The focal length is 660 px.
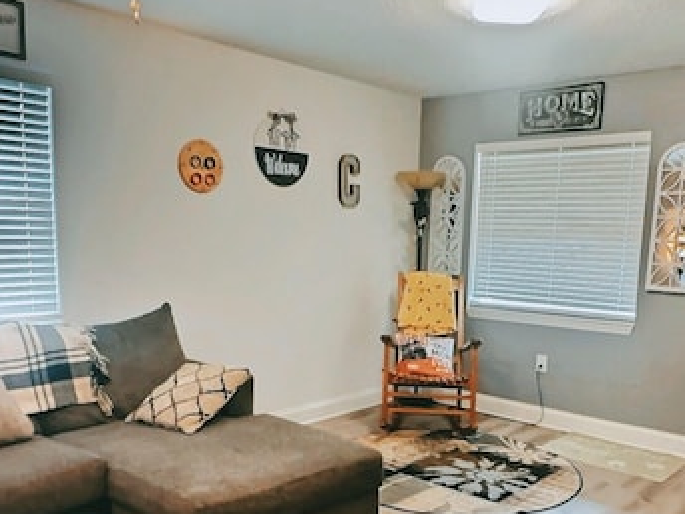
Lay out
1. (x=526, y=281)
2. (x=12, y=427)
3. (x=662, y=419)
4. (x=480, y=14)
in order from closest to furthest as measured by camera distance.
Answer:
(x=12, y=427)
(x=480, y=14)
(x=662, y=419)
(x=526, y=281)

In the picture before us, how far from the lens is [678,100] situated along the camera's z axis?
13.1 ft

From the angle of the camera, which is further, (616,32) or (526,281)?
(526,281)

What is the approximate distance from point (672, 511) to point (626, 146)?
2269mm

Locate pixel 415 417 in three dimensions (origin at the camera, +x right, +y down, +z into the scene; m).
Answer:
(0.53, 1.17, 4.63)

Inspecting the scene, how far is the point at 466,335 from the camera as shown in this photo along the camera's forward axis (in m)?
5.00

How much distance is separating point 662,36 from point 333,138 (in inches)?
82.9

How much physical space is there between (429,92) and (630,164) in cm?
161

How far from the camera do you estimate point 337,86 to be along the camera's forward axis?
4.67m

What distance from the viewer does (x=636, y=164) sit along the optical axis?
4169mm

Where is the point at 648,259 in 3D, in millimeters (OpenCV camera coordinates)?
(1939, 27, 4090)

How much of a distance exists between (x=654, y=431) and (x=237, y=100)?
3299mm

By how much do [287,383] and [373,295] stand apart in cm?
101

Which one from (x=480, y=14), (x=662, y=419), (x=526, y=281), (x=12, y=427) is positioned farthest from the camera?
(x=526, y=281)

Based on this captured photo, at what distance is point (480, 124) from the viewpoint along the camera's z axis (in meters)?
4.96

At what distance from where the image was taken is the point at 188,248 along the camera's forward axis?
3877 millimetres

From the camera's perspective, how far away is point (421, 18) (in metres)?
3.35

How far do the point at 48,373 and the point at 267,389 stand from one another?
5.42 ft

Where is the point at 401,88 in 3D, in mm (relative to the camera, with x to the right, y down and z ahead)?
(442, -1199, 4992)

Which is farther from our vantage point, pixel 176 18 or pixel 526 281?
pixel 526 281

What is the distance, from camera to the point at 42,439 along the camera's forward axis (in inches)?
105

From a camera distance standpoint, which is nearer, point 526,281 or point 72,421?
point 72,421

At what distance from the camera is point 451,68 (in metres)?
4.31
